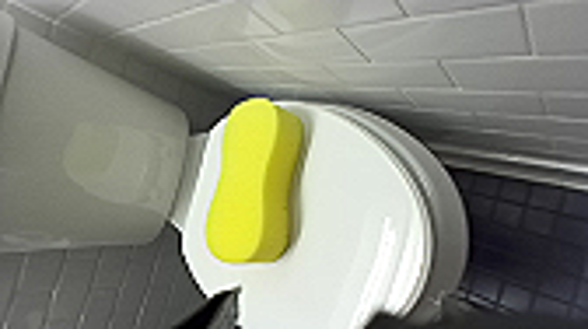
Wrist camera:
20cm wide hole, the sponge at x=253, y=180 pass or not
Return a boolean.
true
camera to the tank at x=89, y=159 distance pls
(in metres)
0.569m
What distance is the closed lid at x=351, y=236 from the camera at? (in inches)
14.8in
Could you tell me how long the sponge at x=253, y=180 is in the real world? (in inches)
8.8in
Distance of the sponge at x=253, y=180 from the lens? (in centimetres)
42.4cm
